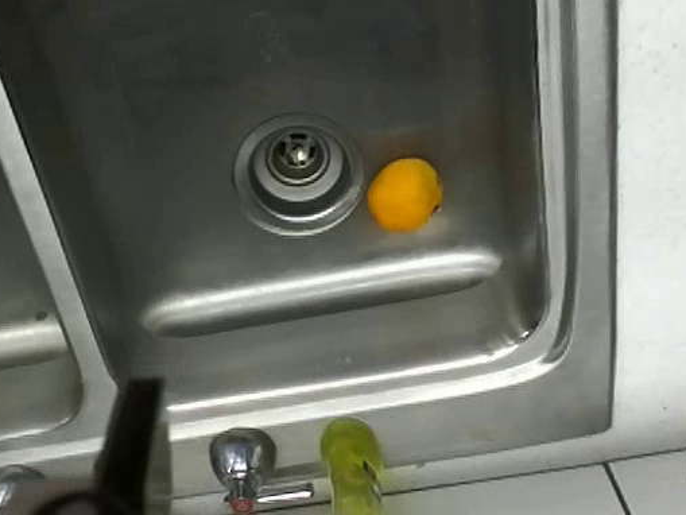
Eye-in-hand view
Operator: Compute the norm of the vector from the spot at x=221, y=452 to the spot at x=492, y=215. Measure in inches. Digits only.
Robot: 12.1
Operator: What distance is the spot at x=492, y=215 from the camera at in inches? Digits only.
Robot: 34.1
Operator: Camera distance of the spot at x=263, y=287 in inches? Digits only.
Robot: 34.9
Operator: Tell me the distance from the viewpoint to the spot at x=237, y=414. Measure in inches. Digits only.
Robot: 31.1
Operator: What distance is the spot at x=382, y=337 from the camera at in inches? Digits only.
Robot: 32.7
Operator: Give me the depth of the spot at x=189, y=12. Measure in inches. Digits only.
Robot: 30.1
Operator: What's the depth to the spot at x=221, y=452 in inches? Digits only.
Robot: 31.2
